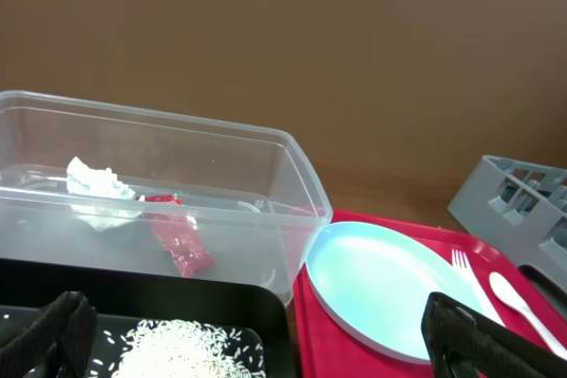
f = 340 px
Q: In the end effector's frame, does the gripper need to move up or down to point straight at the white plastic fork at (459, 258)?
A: down
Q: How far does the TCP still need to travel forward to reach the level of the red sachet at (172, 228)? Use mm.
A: 140
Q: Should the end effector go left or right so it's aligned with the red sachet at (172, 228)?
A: left
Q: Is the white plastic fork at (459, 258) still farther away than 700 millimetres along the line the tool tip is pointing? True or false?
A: False.
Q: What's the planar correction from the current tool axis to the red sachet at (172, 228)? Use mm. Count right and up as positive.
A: [-63, -64]
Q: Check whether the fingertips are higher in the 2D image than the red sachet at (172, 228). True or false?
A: False.
